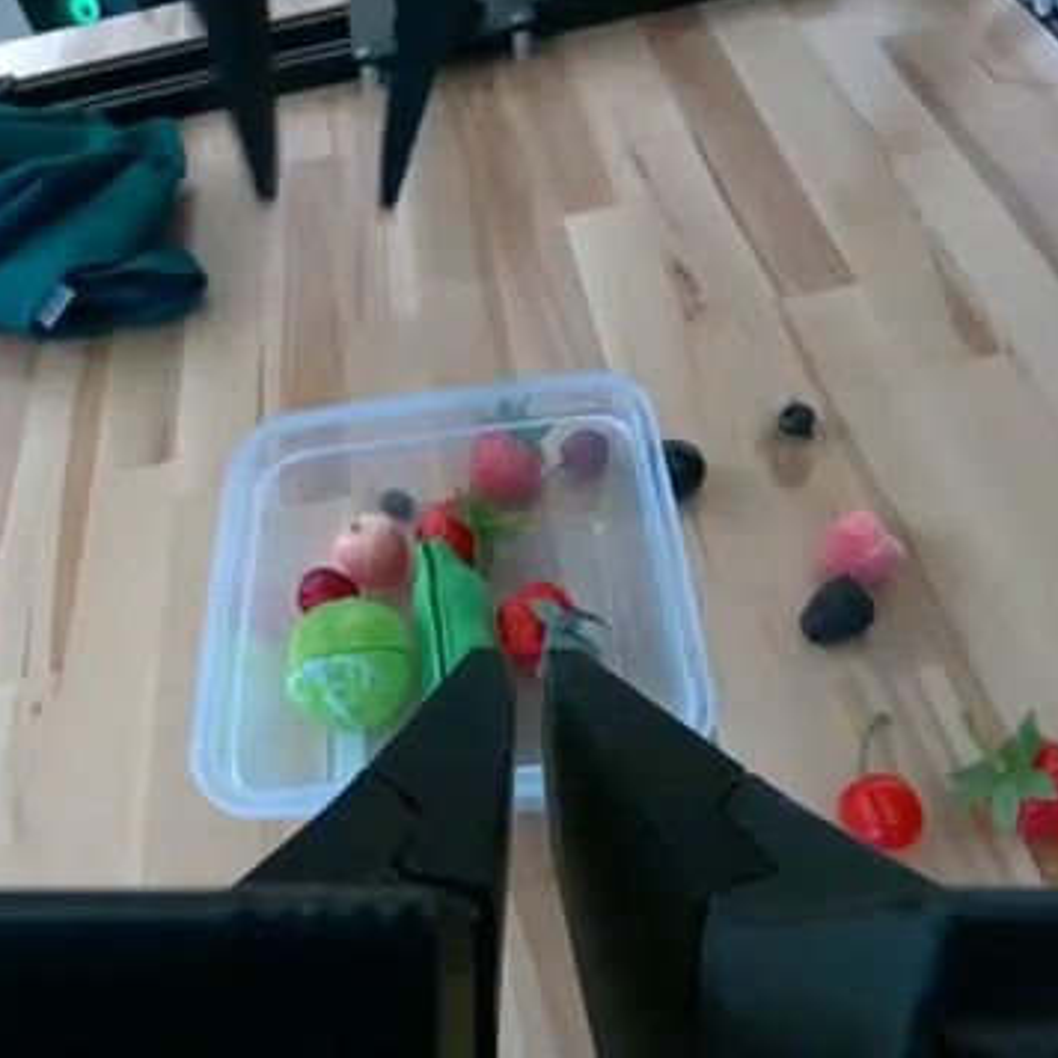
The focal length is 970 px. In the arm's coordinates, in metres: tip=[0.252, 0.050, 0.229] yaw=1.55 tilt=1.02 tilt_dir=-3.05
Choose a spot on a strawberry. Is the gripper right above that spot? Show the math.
Strawberry: pixel (1032, 789)
Going straight down, the gripper lands: below the picture
Error right in the picture ≈ 0.140 m
Error up in the picture ≈ 0.074 m
Picture right, in the arm's axes = (cos(yaw), sin(yaw)) = (cos(1.55), sin(1.55)) = (0.021, 1.000)
Picture up, in the arm's axes = (-sin(yaw), cos(yaw)) = (-1.000, 0.021)
Move = error right × picture right + error up × picture up = 0.140 × (0.021, 1.000) + 0.074 × (-1.000, 0.021) = (-0.071, 0.142) m
Goal = tip + move = (0.252, 0.050) + (-0.071, 0.142) = (0.181, 0.192) m
Distance to move = √((-0.071)² + 0.142²) = 0.159 m
Lined up (within 0.02 m)? 0.159 ≥ 0.02, so no
